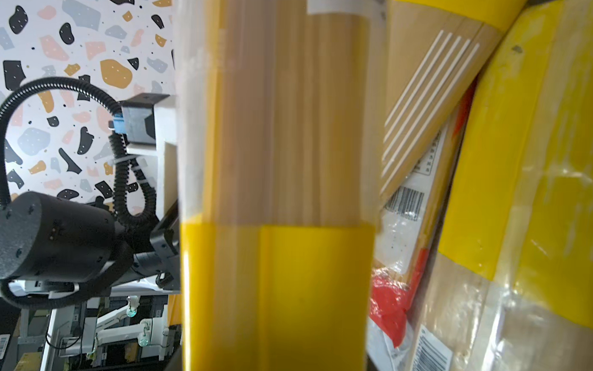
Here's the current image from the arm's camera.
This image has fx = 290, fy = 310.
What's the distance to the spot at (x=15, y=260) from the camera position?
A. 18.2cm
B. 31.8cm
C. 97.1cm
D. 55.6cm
A
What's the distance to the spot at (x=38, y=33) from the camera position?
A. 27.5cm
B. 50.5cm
B
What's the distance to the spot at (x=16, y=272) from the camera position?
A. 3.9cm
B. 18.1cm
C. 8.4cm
B
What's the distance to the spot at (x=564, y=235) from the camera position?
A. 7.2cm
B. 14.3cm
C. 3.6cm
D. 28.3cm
B
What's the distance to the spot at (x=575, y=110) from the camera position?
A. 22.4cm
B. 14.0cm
B
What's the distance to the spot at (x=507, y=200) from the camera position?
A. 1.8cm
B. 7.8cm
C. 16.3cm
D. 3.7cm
C
